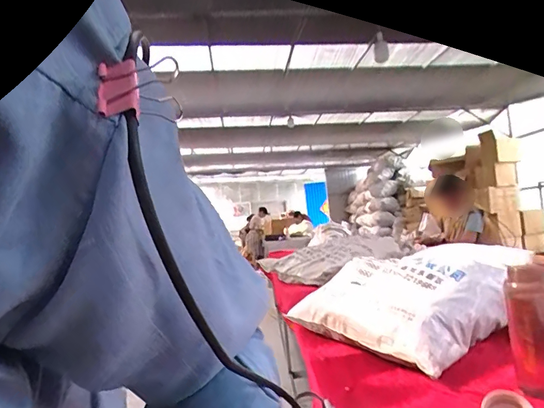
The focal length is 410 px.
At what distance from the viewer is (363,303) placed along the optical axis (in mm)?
1028

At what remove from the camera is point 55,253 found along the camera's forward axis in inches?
5.77

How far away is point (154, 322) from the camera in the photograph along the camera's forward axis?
177mm

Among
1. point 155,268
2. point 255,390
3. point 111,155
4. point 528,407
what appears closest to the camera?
point 111,155

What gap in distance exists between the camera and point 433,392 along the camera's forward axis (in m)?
0.781

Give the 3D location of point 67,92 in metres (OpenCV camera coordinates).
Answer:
(-0.072, -0.040, 0.144)

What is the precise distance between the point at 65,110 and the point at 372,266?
3.516ft

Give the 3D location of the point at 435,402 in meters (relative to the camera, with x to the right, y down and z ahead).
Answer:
(0.301, 0.367, 0.748)

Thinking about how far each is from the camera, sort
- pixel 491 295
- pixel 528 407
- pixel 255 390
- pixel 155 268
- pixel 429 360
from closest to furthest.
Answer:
pixel 155 268 → pixel 255 390 → pixel 528 407 → pixel 429 360 → pixel 491 295

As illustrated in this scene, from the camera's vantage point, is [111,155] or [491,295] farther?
[491,295]

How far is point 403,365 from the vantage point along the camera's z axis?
908 mm

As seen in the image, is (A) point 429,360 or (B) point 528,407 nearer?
(B) point 528,407

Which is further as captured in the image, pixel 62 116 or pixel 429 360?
pixel 429 360

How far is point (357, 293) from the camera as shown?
1063 millimetres

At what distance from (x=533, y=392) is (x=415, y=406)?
0.761ft

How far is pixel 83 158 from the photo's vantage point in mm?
144

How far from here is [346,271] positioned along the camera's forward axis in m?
1.155

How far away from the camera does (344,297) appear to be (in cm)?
108.6

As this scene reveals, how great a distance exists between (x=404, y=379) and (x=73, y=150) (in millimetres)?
892

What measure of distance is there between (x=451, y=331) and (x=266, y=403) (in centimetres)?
79.2

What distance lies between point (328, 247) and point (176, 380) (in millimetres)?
2109

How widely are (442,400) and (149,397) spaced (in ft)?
2.329

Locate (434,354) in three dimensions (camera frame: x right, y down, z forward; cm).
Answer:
(33.3, 30.8, 83.1)
